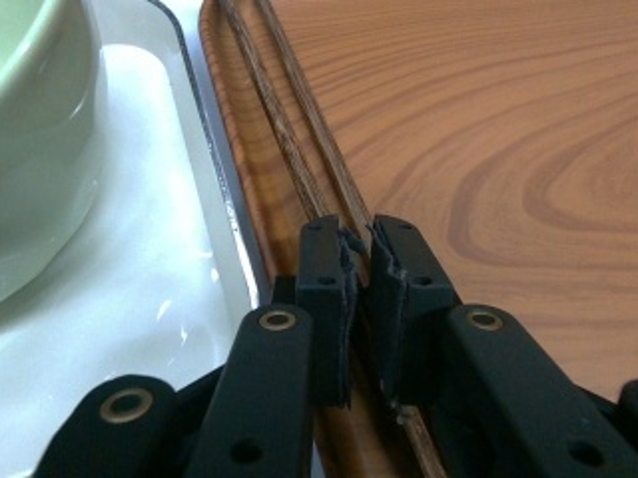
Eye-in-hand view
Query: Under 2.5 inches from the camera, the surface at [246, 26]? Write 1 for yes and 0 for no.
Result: 0
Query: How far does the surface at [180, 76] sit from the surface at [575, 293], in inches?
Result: 5.3
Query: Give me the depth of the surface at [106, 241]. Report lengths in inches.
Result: 4.8
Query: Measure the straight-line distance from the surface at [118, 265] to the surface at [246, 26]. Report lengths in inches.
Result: 3.8
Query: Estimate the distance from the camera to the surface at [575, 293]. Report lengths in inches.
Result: 4.6
